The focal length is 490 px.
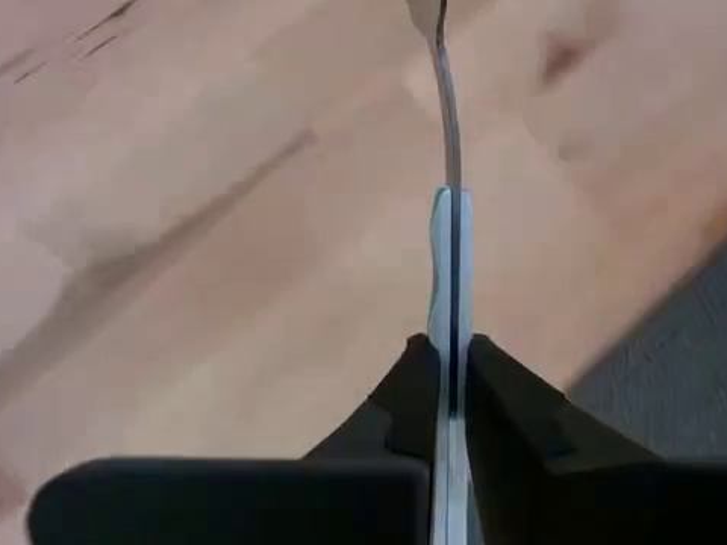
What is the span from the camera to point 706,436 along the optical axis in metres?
0.245

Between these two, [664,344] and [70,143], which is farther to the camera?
[664,344]

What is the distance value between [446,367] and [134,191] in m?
0.161

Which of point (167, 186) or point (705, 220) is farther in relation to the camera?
point (705, 220)

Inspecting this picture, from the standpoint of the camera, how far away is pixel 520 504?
6.2 cm

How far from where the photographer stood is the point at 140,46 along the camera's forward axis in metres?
0.200

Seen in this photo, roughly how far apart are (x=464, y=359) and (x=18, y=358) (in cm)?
18.4

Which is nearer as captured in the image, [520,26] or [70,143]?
[70,143]

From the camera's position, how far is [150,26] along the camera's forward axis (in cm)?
20.0

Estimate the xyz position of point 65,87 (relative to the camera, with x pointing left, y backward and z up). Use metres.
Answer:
(0.113, -0.196, 0.071)

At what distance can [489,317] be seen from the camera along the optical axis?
22.5 cm

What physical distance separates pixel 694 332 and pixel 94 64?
0.993 ft

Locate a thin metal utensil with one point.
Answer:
[446,227]

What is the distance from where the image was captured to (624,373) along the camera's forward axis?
23.7 centimetres

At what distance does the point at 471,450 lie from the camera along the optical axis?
85mm

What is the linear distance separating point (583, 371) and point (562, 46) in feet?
0.520

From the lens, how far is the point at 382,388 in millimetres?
78

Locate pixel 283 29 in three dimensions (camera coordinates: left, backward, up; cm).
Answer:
(3.3, -20.8, 10.1)
